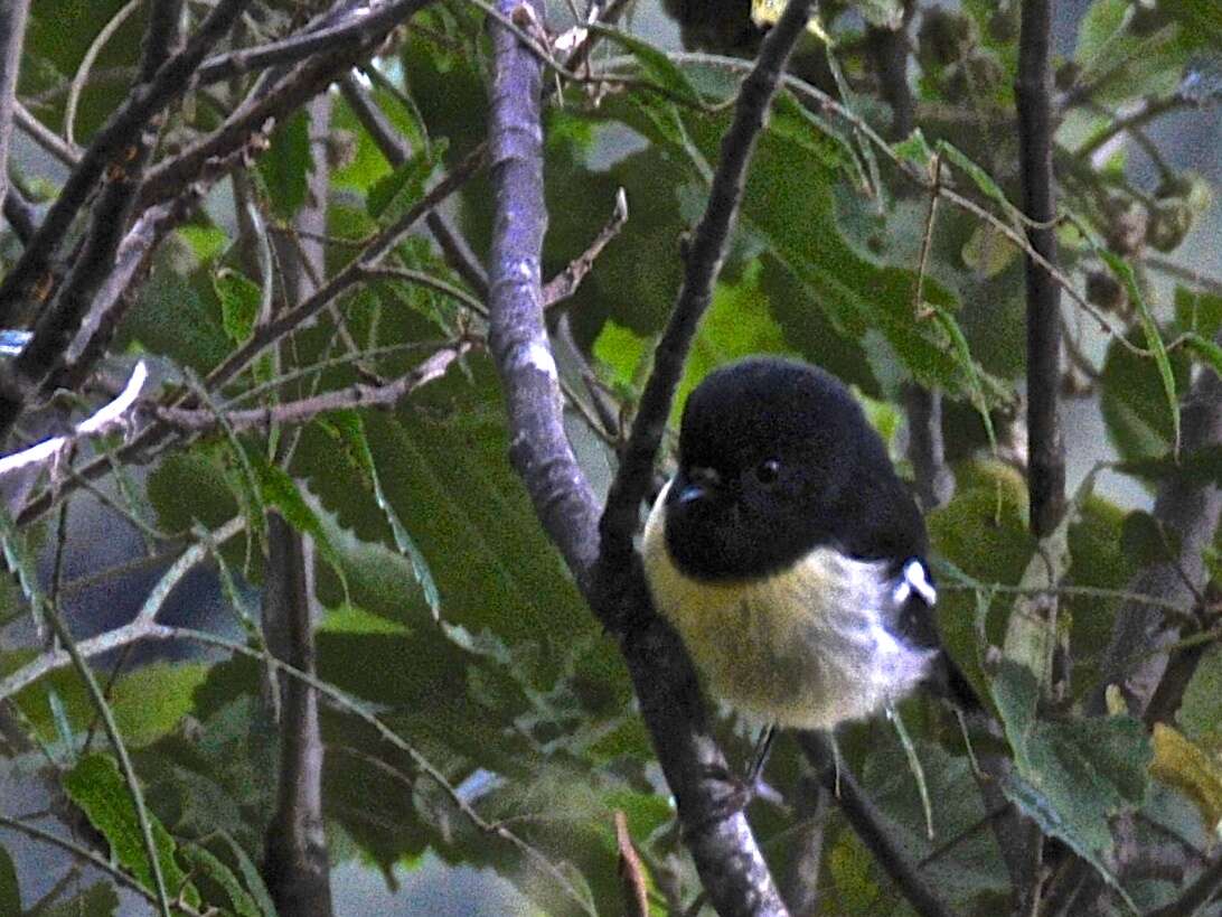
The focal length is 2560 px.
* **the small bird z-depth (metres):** 0.503
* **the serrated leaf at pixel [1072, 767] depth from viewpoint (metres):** 0.486
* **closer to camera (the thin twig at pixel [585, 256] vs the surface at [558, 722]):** thin twig at pixel [585, 256]
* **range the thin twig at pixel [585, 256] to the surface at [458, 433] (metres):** 0.103
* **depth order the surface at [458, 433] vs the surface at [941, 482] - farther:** surface at [941, 482]
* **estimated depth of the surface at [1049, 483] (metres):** 0.547
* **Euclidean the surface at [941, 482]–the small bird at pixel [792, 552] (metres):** 0.122
